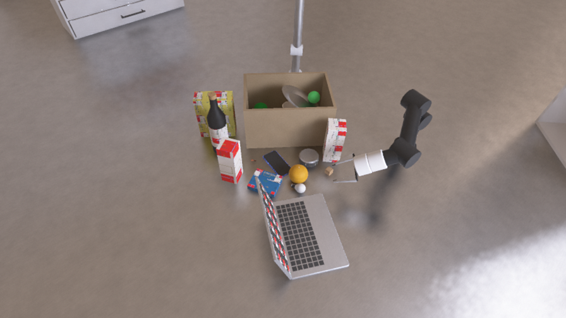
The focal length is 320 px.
Q: what is distance of the plate near (297, 97) to the camera
Don't use digits.
A: one hundred forty-six centimetres
Q: In this picture, how far from the camera is the laptop near (302, 235)? Don't use digits.
A: one hundred sixteen centimetres
Q: Next, the distance between the laptop near (302, 235) and the plate near (297, 97). Don't use digits.
A: sixty-three centimetres
Q: Is the can near (308, 158) farther from the camera than the point at (220, 236), or is it the other way around?
A: the can near (308, 158)
Q: Say the depth of the point at (398, 165). Don't use digits.
A: one hundred forty-one centimetres
